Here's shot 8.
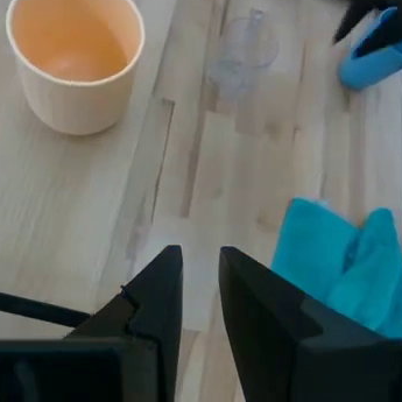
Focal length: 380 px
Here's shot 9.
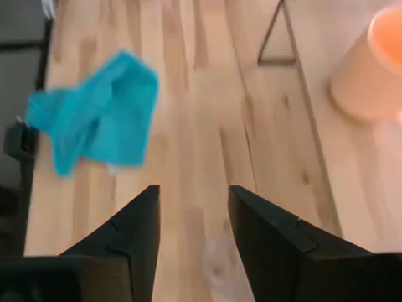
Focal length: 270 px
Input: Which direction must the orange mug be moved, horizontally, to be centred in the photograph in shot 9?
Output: left
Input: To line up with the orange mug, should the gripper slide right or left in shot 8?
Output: left
